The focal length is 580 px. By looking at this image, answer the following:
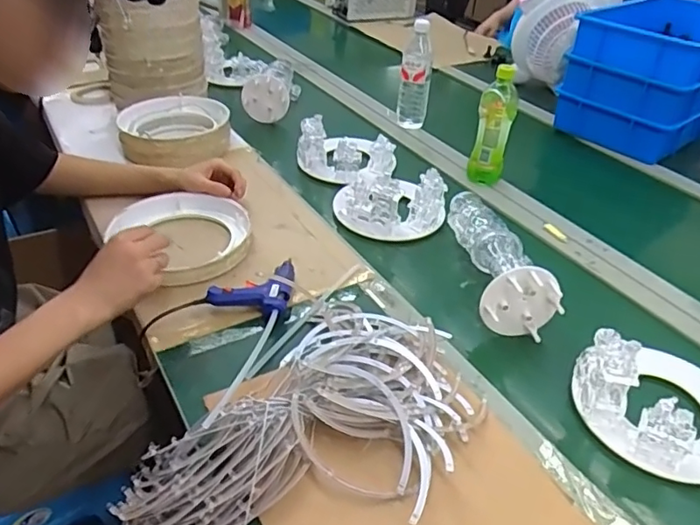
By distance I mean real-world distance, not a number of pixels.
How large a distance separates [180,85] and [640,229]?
3.583ft

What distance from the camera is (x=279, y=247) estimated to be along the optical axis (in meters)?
0.900

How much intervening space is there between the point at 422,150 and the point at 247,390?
766 millimetres

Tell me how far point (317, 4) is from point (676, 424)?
2.013 m

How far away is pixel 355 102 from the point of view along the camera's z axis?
1377 millimetres

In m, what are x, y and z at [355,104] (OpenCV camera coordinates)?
(0.013, -0.375, 1.369)

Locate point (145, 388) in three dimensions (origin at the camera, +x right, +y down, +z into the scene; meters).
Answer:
(-0.263, 0.163, 0.740)

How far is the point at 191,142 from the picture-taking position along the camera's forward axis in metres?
1.073

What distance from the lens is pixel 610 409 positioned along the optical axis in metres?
0.644

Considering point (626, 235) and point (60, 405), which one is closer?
point (60, 405)

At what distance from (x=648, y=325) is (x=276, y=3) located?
225.3cm

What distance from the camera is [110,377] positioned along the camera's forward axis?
0.760m

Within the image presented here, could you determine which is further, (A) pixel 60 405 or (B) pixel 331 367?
(A) pixel 60 405

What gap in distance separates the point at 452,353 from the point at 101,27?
979mm

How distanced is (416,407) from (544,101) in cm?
121.0

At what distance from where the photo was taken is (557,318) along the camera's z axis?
760 millimetres

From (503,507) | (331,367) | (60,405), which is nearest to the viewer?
(503,507)

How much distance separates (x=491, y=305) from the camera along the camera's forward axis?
745 mm

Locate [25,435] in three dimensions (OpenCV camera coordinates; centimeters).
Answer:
(-40.6, 21.6, 71.9)

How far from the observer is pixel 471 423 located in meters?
0.631

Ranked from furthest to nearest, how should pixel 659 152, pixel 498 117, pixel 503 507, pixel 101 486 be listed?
pixel 659 152
pixel 498 117
pixel 101 486
pixel 503 507

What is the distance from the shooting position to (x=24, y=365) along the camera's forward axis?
1.896ft

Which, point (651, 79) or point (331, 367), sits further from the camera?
point (651, 79)
